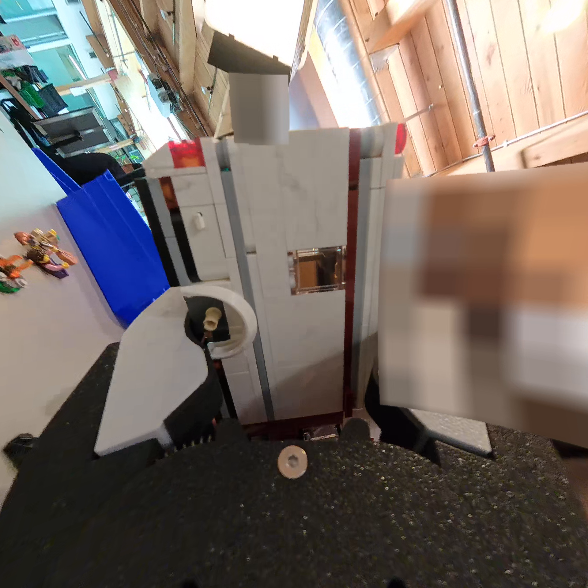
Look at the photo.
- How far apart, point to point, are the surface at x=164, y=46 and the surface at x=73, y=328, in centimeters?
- 734.9 centimeters
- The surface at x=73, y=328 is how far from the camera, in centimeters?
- 22.4 centimeters
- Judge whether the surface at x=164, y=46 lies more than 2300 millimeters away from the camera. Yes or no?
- yes
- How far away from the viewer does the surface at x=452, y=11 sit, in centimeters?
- 136.9 centimeters
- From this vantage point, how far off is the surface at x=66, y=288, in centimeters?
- 26.2 centimeters
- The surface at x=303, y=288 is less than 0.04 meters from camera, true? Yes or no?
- no
